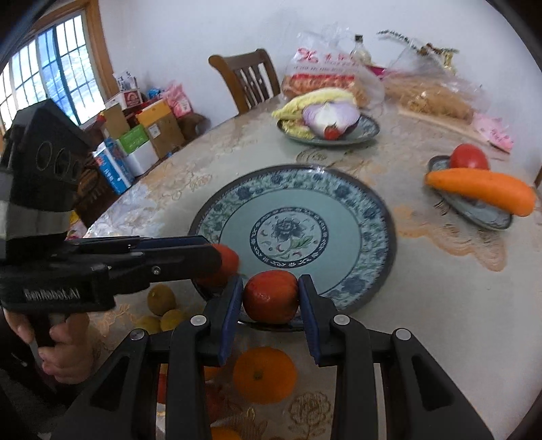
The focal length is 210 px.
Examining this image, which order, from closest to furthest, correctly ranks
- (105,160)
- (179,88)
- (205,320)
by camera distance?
(205,320)
(105,160)
(179,88)

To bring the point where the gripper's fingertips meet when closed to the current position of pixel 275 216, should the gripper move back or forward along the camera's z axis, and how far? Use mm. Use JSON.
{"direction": "forward", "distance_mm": 66}

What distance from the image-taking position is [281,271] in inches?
4.67

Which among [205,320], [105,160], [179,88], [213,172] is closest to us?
[205,320]

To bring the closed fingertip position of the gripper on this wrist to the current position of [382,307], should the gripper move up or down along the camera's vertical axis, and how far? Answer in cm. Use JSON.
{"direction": "down", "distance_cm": 2.1}

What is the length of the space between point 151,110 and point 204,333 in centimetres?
176.0

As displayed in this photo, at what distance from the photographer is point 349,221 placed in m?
0.175

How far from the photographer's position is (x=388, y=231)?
145 mm

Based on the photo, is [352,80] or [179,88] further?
[179,88]

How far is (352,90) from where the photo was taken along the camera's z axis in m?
0.374

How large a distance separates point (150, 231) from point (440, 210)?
1.105 feet

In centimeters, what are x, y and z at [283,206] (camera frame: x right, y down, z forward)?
(1.1, -2.0, 20.3)

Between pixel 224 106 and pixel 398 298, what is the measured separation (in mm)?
1603

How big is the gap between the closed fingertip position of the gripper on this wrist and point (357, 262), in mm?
66

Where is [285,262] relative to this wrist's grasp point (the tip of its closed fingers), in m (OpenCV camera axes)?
(0.009, -0.009, 0.031)

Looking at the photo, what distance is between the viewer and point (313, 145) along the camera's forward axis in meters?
0.293

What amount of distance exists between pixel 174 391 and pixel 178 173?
1.056ft

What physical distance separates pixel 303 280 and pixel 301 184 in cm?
13.2

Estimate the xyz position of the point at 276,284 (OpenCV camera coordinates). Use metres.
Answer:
(0.003, 0.031, 0.110)

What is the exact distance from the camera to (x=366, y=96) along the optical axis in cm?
38.9

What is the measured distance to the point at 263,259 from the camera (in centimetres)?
16.5

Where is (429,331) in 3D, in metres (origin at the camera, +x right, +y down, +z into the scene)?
(0.113, 0.075, 0.104)

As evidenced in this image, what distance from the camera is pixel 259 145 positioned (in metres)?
0.321

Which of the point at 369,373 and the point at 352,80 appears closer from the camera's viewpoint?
the point at 369,373

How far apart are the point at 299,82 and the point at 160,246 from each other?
1.698 feet

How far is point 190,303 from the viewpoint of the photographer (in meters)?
0.151
